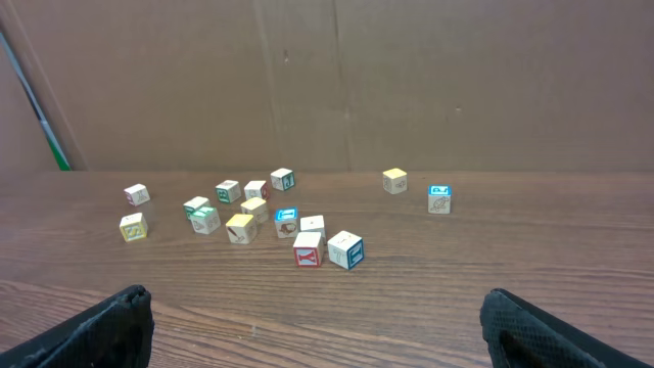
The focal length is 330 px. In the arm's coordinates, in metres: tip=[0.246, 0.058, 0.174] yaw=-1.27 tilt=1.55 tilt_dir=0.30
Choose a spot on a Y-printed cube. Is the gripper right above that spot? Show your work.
Y-printed cube: pixel (345, 243)
Going straight down, the gripper lands: below the image
Offset right in the image ≈ 0.004 m
Offset up in the image ≈ 0.246 m
Image right, in the arm's axes = (cos(yaw), sin(yaw)) = (cos(-1.27), sin(-1.27)) = (0.296, -0.955)
Image up, in the arm's axes = (-sin(yaw), cos(yaw)) = (0.955, 0.296)
Move = offset right · image right + offset up · image up = 0.004 · (0.296, -0.955) + 0.246 · (0.955, 0.296) = (0.236, 0.069) m
Goal = tip + move = (0.246, 0.058) + (0.236, 0.069) = (0.482, 0.127) m
Length of the move = √(0.236² + 0.069²) = 0.246 m
Lined up (within 0.02 m)? 0.246 ≥ 0.02, so no
